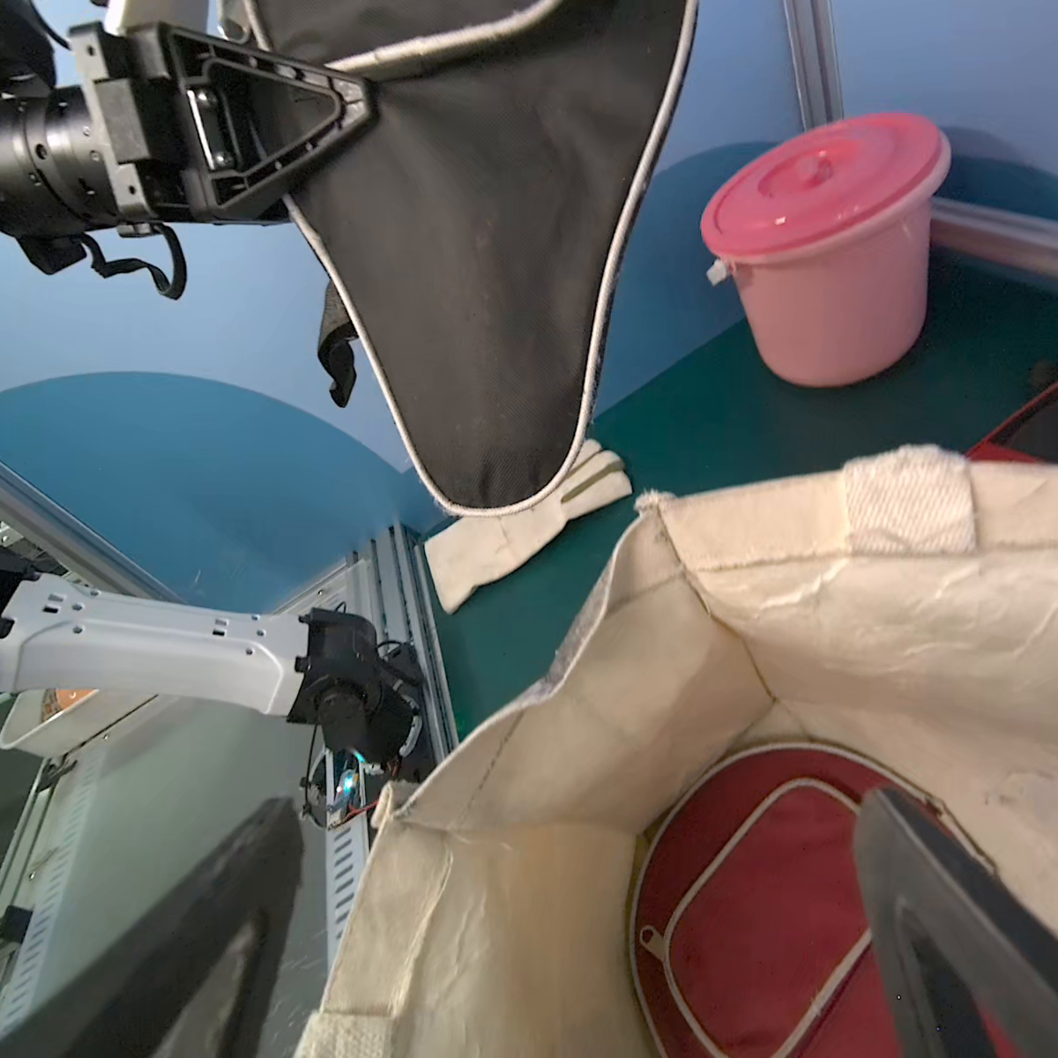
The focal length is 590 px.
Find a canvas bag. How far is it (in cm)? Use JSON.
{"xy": [900, 624], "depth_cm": 23.1}
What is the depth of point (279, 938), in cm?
9.8
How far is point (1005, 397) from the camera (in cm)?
54.1
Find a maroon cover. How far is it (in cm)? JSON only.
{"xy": [744, 897], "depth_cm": 36.2}
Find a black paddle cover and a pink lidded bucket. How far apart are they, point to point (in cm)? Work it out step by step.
Black paddle cover: pixel (496, 274), depth ≈ 24.9 cm
Pink lidded bucket: pixel (826, 256), depth ≈ 52.1 cm
Offset in the image plane ≈ 28.7 cm
Depth offset = 52.1 − 24.9 = 27.2 cm
Distance = √(offset in the image plane² + depth offset²) = √(28.7² + 27.2²) = 39.5 cm
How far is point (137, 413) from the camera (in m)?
0.696
